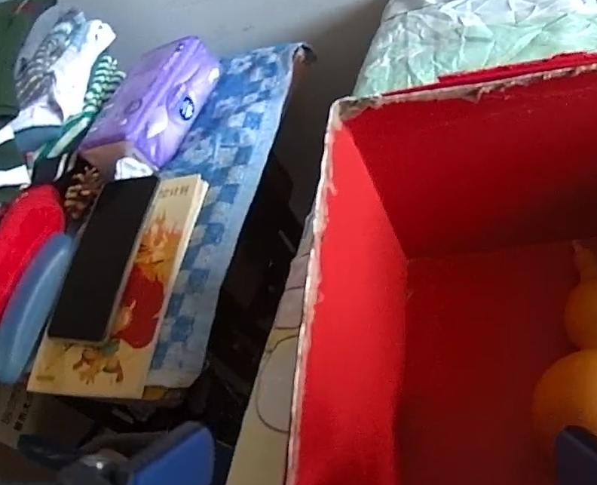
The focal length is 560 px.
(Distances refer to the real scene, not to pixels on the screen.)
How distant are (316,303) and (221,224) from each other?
0.289 meters

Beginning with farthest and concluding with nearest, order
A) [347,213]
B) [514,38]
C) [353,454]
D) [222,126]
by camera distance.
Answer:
[222,126] > [514,38] > [347,213] > [353,454]

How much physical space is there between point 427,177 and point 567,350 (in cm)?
12.1

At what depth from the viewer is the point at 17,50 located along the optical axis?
1.790 ft

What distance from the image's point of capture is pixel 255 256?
666 millimetres

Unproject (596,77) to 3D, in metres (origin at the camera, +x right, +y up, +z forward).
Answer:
(0.131, 0.078, 0.221)

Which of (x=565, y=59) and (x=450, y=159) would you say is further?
(x=450, y=159)

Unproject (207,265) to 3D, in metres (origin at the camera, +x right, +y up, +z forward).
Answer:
(-0.074, -0.018, 0.455)

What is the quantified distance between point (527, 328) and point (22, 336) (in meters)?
0.431

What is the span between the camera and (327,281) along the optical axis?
214mm

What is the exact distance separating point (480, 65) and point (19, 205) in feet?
1.562

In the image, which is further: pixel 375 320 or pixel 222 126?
pixel 222 126

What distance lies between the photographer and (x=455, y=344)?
306 mm

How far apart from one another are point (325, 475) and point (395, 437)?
0.106 m

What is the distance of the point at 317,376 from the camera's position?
19.1cm

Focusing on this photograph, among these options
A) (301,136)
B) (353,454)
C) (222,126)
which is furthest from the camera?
(301,136)

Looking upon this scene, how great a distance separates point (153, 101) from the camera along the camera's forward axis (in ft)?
1.815

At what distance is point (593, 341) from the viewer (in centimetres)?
24.5

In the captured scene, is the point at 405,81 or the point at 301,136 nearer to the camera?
the point at 405,81

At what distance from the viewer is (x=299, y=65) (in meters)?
0.613

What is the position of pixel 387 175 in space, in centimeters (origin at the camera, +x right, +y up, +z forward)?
(4.6, 3.6, 29.5)

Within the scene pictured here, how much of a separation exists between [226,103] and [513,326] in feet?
1.340

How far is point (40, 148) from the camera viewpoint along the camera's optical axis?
62.0 cm
